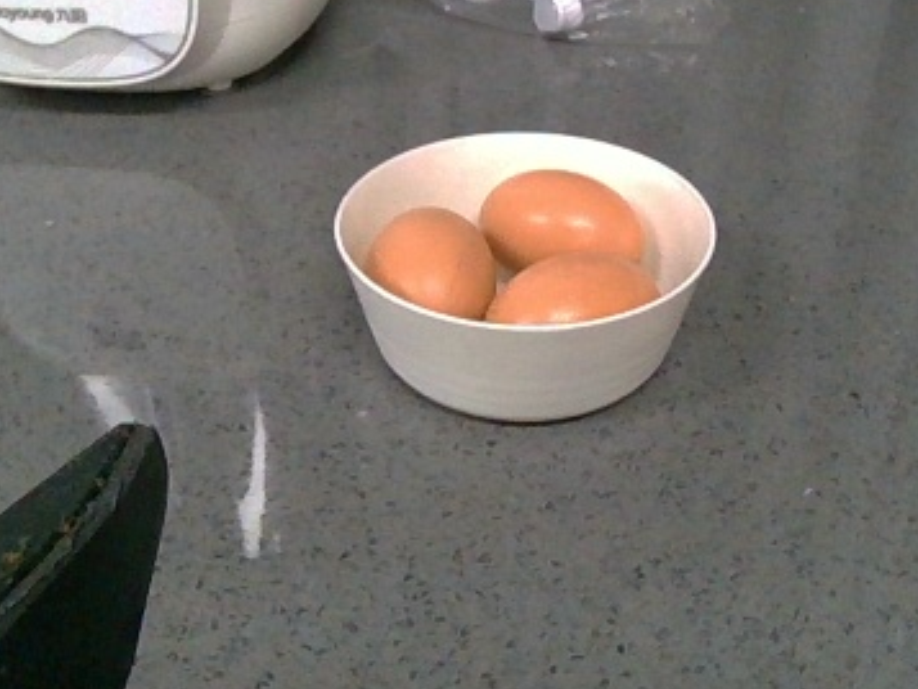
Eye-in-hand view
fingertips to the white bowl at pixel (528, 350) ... 18.0 centimeters.
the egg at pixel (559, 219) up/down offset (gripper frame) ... Down 10.0 centimeters.
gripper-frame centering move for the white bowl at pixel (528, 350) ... Right 0.5 centimeters and down 10.0 centimeters.
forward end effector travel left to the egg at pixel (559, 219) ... 22.1 centimeters.
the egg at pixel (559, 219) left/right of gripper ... Right.
